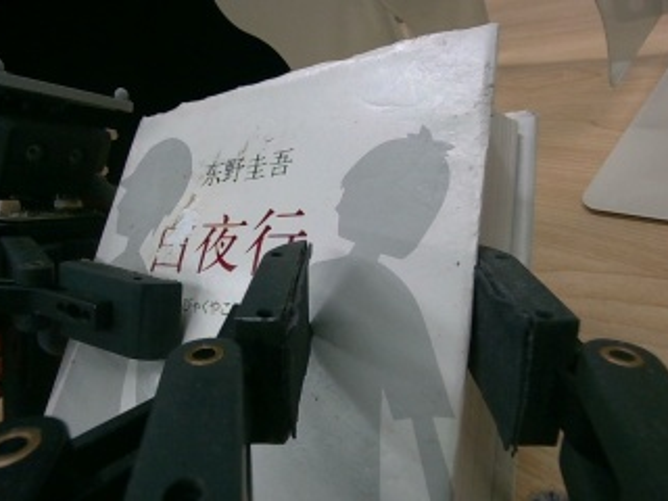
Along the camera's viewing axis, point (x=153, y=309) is 110 mm out.
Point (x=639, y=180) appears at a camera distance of 199 mm.
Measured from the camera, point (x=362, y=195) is 102 mm away.
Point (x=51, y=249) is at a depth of 188 mm.
